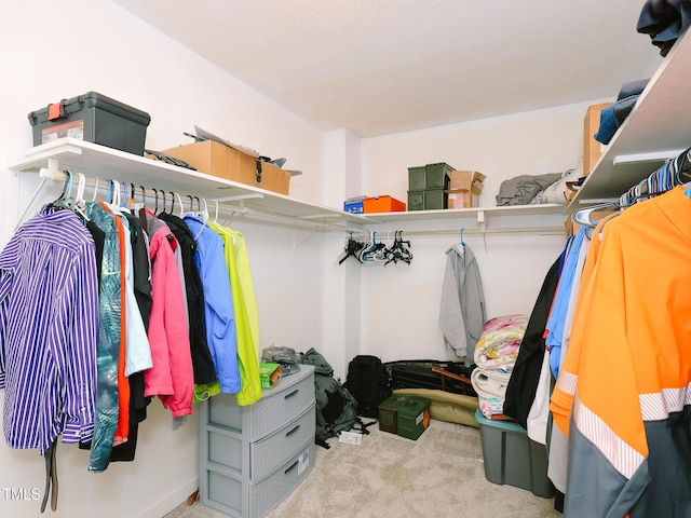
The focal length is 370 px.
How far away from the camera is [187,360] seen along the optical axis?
1.46 m

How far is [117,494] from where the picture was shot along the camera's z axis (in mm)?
1815

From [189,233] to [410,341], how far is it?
2394mm

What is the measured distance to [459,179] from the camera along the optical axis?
2.96 meters

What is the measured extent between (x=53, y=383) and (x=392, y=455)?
6.96 ft

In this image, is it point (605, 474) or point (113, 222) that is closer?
point (605, 474)

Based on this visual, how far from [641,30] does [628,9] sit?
1.42m

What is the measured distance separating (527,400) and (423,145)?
2352mm

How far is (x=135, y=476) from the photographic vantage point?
190cm

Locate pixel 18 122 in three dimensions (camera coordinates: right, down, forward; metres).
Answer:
(-1.31, -0.55, 1.50)

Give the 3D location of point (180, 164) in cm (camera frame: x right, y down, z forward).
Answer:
(-74, -42, 168)

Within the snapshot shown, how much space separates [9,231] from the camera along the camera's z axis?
1.47 m

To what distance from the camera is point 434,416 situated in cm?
312

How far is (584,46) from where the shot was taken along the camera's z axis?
2.12 meters

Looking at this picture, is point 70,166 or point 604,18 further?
point 604,18

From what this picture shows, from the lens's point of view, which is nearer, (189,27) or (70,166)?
(70,166)

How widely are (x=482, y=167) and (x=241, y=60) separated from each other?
2.07m

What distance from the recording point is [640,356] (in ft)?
2.60

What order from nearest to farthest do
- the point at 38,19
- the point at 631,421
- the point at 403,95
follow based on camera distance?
the point at 631,421 → the point at 38,19 → the point at 403,95

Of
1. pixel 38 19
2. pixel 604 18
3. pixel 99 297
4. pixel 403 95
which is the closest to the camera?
pixel 99 297

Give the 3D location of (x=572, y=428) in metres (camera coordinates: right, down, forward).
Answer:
(0.52, 0.39, 0.85)

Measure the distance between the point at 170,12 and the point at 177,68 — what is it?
0.31m

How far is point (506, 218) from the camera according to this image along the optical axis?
10.2 ft
